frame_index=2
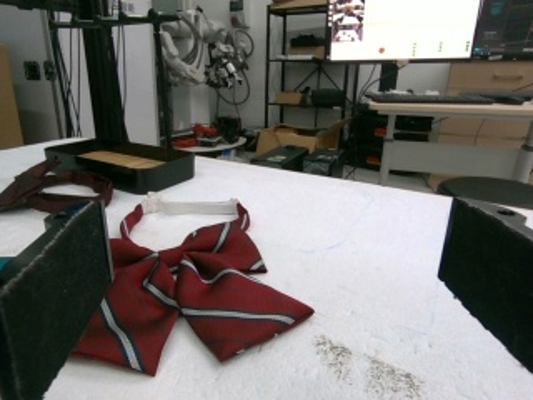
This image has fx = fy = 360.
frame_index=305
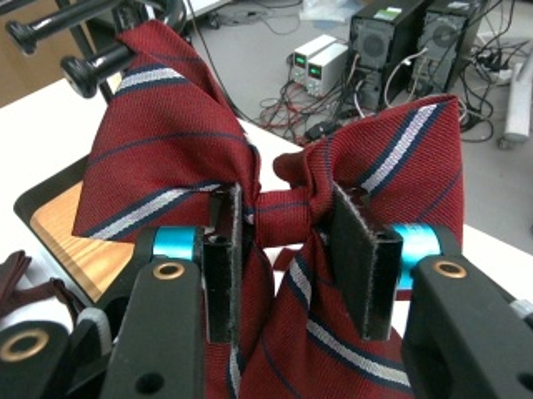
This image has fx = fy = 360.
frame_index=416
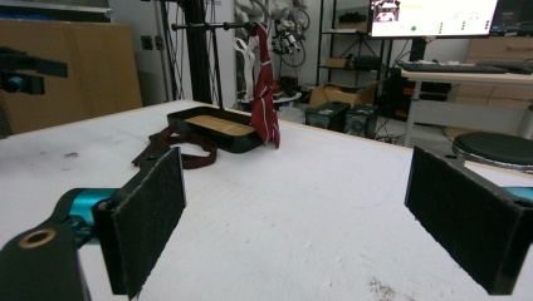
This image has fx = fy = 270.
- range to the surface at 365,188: 33 centimetres
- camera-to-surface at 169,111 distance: 66 centimetres
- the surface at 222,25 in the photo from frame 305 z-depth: 224 centimetres
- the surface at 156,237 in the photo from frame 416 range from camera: 8 centimetres
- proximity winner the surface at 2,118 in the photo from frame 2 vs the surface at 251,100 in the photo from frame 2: the surface at 2,118 in the photo from frame 2
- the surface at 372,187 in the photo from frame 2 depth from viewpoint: 44 centimetres
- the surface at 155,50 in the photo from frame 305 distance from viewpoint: 10 centimetres
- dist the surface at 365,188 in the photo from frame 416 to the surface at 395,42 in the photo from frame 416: 302 centimetres
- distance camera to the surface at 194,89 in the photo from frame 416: 156 centimetres
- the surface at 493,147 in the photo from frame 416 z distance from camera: 102 centimetres
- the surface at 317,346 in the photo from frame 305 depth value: 10 centimetres
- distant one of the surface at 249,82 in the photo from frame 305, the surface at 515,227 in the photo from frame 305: the surface at 249,82 in the photo from frame 305
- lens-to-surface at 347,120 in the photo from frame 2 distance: 281 centimetres
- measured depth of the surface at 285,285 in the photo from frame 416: 20 centimetres
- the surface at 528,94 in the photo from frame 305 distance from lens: 139 centimetres
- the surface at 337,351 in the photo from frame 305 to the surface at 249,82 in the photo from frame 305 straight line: 178 centimetres
